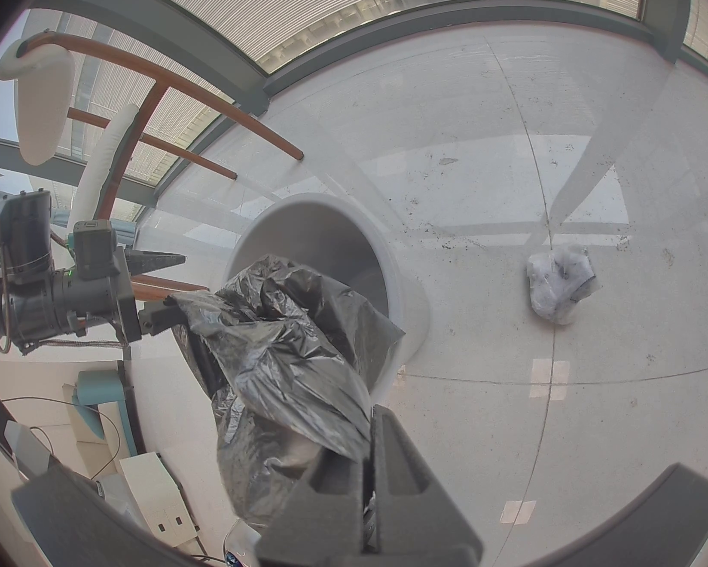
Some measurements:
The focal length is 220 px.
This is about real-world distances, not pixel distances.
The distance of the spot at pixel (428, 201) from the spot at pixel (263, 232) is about 29.3 cm.
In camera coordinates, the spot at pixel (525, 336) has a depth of 27.9 cm.
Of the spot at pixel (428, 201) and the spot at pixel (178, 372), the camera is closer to the spot at pixel (428, 201).
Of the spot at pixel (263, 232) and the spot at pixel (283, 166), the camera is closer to the spot at pixel (263, 232).
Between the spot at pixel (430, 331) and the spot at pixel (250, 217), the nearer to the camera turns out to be the spot at pixel (430, 331).
